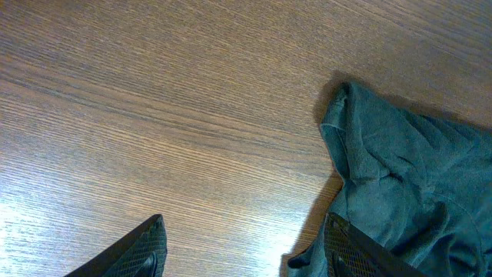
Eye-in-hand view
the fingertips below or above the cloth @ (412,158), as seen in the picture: below
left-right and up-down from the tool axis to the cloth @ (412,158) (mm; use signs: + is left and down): [-180, 66]
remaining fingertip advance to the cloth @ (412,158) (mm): 162
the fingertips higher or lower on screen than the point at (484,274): higher
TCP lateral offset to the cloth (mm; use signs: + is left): -180
